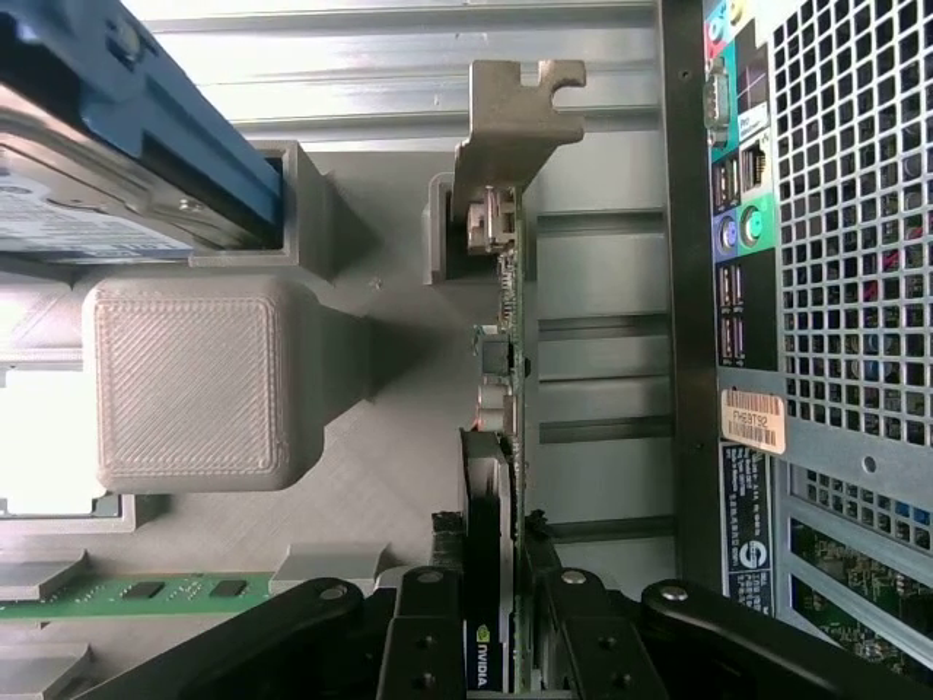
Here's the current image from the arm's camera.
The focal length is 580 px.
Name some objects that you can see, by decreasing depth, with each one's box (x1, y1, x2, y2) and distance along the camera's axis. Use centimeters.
green RAM stick: [0, 573, 271, 623]; 19.9 cm
blue hard drive caddy: [0, 0, 281, 246]; 8.0 cm

